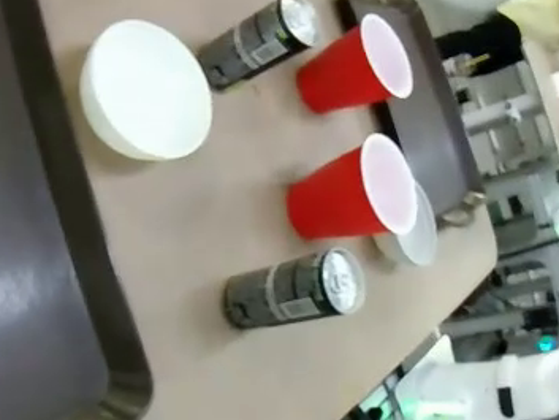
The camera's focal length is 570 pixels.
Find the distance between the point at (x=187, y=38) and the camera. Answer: about 53.8cm
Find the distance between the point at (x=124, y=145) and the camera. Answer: about 39.4cm
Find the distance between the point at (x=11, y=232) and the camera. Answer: about 35.2cm
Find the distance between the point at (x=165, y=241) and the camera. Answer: about 45.7cm
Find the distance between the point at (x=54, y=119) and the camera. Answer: about 38.0cm
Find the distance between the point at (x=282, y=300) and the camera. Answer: about 44.1cm
